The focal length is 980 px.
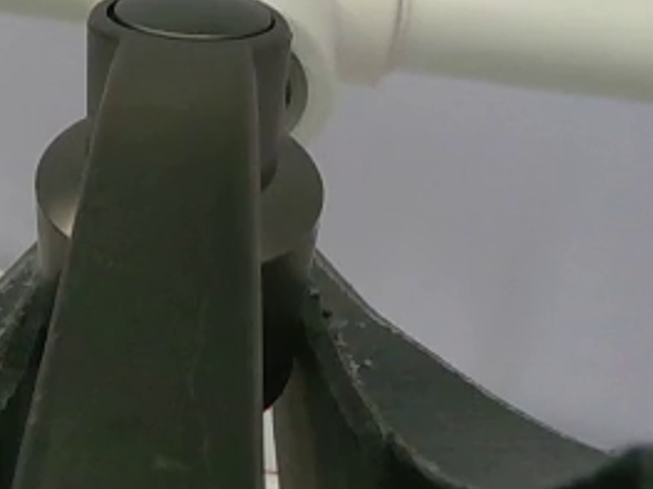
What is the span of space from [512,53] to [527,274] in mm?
440

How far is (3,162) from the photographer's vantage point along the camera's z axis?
68.1 centimetres

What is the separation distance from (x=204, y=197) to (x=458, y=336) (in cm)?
56.9

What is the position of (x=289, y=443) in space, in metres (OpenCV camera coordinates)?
(-0.003, 0.015, 0.077)

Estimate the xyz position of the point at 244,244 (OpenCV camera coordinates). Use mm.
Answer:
(-9, 0, 103)

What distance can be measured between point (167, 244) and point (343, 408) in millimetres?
26

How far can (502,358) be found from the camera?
66.4 centimetres

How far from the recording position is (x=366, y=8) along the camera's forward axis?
193 millimetres

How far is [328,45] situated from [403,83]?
0.404 m

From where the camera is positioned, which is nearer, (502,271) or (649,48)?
(649,48)

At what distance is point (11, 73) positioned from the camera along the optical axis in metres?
0.642

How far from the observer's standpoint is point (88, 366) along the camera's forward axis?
8.7 centimetres

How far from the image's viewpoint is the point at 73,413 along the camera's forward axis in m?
0.082

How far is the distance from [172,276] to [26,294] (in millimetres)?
28

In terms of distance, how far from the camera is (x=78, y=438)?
7.9 cm

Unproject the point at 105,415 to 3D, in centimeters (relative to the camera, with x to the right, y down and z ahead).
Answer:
(-1.9, 1.4, 8.2)

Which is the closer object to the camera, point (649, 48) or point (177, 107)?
point (177, 107)

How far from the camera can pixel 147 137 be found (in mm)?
113

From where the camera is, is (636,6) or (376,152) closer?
(636,6)

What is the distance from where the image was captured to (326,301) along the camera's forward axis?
0.385 feet

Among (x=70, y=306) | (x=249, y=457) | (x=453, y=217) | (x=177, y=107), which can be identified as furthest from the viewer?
(x=453, y=217)

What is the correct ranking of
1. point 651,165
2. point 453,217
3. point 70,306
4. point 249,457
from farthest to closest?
1. point 453,217
2. point 651,165
3. point 70,306
4. point 249,457

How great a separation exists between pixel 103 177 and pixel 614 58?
0.130 m
